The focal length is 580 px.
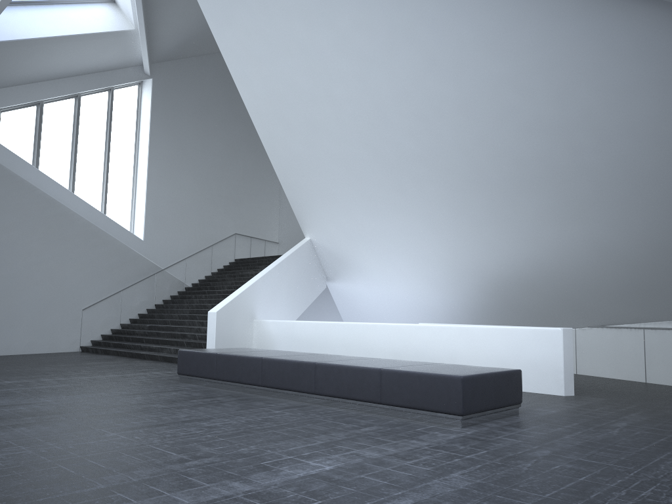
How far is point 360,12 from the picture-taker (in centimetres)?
1043

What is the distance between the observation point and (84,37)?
16.3 meters

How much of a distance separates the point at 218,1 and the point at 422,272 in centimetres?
847

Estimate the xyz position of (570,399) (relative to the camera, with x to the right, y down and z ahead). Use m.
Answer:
(3.63, 2.28, 8.99)

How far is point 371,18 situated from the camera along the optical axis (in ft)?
34.0

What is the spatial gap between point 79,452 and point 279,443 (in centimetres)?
175

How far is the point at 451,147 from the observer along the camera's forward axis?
38.0 ft

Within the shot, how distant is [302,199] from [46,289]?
309 inches

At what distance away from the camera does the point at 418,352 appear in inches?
448

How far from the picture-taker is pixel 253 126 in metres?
26.4

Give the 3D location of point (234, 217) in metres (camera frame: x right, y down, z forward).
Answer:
(-4.33, -1.47, 24.88)

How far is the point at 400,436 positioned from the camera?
5913mm

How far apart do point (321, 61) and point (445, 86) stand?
2.93 metres

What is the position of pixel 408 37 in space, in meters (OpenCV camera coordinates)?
(1.27, -3.75, 10.19)

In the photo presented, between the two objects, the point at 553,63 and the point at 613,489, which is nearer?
the point at 613,489

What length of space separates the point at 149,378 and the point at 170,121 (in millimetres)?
13292

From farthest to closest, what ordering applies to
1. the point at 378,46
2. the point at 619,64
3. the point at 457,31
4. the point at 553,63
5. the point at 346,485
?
the point at 378,46 → the point at 457,31 → the point at 553,63 → the point at 619,64 → the point at 346,485

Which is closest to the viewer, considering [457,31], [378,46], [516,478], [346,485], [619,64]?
[346,485]

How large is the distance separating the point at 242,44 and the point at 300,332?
22.3 ft

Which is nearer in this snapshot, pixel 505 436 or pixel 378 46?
pixel 505 436

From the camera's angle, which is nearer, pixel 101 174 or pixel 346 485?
pixel 346 485

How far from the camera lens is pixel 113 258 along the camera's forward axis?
19.0m

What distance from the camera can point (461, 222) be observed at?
13218mm
